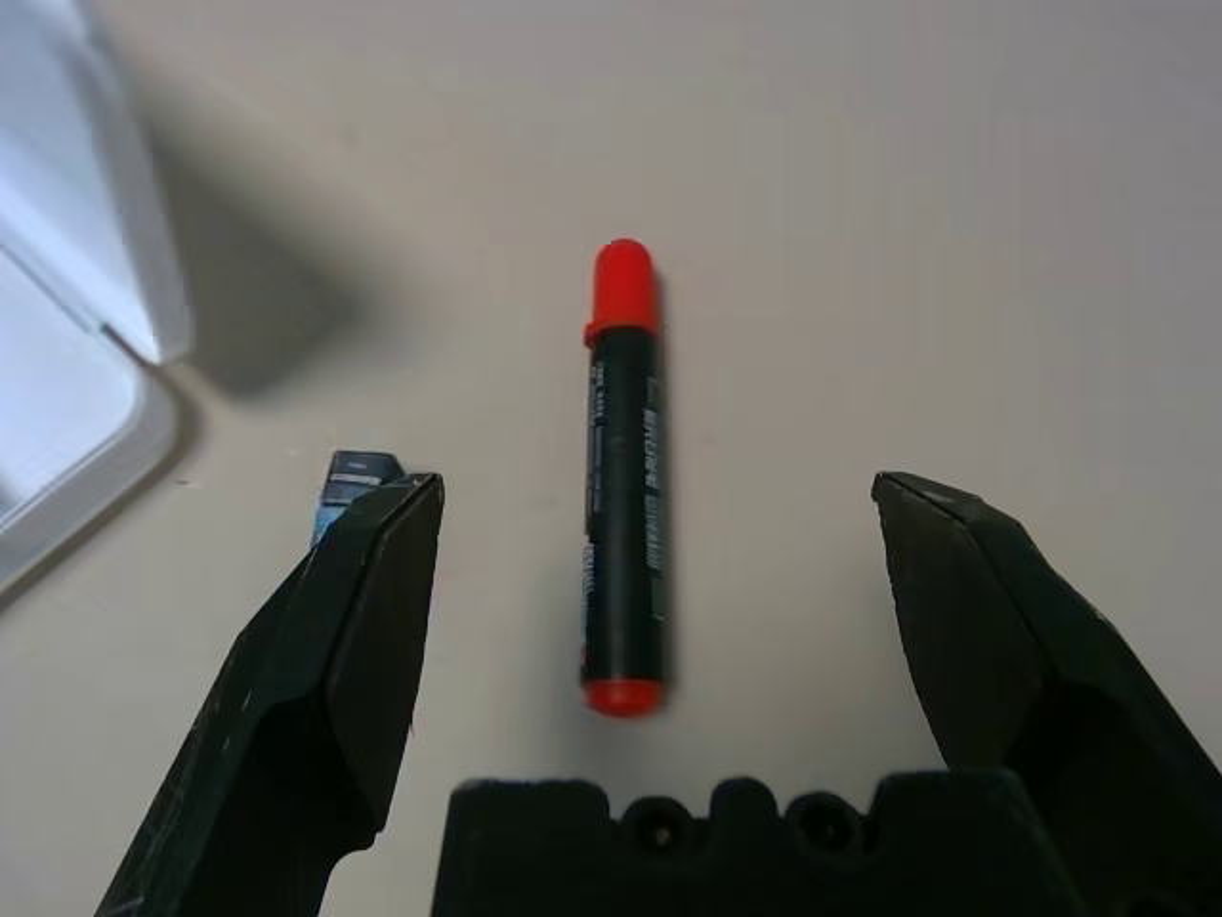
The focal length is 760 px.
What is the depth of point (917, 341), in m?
0.208
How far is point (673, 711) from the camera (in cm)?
16.8
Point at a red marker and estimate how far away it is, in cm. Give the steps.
Location: (625, 480)
Endpoints: (587, 478), (665, 479)
Span in pixels = √((665 - 587)² + (479 - 478)²) = 78 px
True span ≈ 1.9 cm
Depth = focal length × true span / span in pixels = 760 × 1.9 / 78 = 18.5 cm
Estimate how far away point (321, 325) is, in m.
0.215
